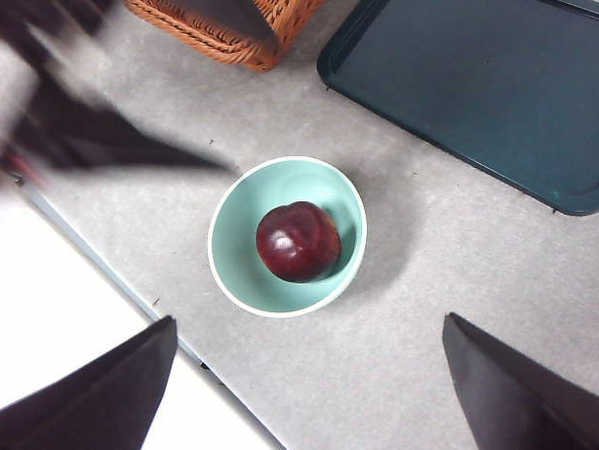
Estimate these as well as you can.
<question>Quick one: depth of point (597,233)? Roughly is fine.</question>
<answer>30 cm.</answer>
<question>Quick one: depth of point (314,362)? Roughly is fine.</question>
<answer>33 cm.</answer>
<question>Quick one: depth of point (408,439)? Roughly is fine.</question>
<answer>30 cm.</answer>
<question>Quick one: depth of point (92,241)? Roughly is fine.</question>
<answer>43 cm.</answer>
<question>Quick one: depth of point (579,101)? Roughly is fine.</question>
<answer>33 cm.</answer>
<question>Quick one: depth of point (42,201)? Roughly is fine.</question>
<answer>47 cm.</answer>
